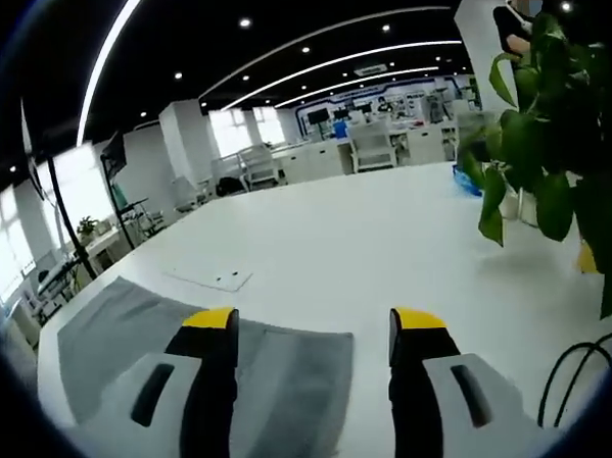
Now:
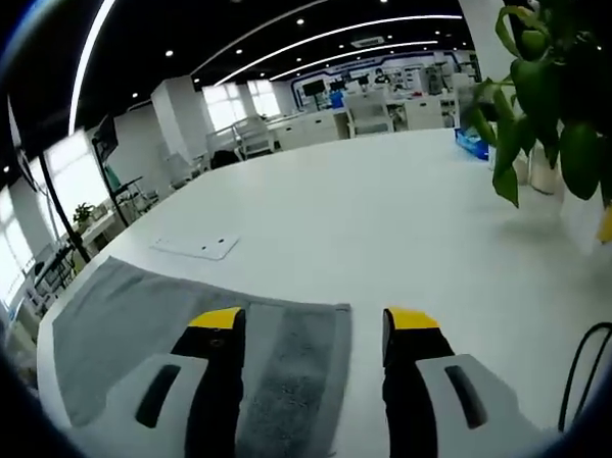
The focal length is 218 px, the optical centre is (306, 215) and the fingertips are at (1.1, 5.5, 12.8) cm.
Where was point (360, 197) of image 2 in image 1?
[362, 236]
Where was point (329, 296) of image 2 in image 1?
[334, 326]
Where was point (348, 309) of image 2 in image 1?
[351, 337]
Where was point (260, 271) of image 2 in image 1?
[273, 304]
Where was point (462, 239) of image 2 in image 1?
[452, 274]
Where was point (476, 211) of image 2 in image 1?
[468, 246]
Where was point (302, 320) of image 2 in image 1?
[311, 345]
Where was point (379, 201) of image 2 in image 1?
[380, 240]
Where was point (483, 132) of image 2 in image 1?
[474, 176]
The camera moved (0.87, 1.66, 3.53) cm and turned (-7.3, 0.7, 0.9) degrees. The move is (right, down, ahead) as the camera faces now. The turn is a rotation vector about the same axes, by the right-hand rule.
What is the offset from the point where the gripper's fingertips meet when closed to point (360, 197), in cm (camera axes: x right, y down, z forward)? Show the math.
Match in image 1: (362, 236)
Lens distortion: too large to triangulate
Estimated depth ≈ 33.2 cm
Right of the camera = (x - centre x) · depth / focal length = (360 - 306) · 33.2 / 218 = 8.2 cm
Down from the camera = (y - centre y) · depth / focal length = (197 - 215) · 33.2 / 218 = -2.7 cm
From the fingertips = (right, down, depth) - fingertips = (8.2, -2.7, 33.2) - (1.1, 5.5, 12.8) = (7.1, -8.2, 20.4) cm
Would the fingertips close on that exact spot? no
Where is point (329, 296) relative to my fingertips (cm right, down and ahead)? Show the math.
Match in image 1: (334, 326)
Lens distortion: small
With the camera's turn undone = (334, 326) rotated by (7.3, -0.7, -0.9) degrees = (331, 292)
Parallax in y = 292 - 296 = -4 px, too small to triangulate
Estimated depth ≈ 18.6 cm
Right of the camera ≈ 2.0 cm
Down from the camera ≈ 7.4 cm
From the fingertips = (right, down, depth) - fingertips = (2.0, 7.4, 18.6) - (1.1, 5.5, 12.8) = (0.9, 1.9, 5.8) cm
Would the fingertips close on that exact spot? no
